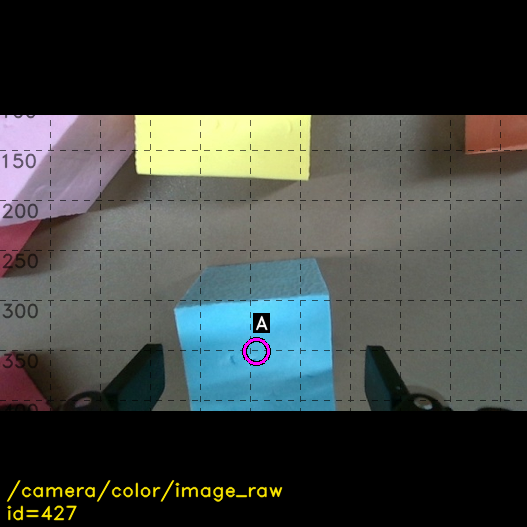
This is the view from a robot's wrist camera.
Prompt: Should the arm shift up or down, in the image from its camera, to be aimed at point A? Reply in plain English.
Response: Shift up, then it points at point A.

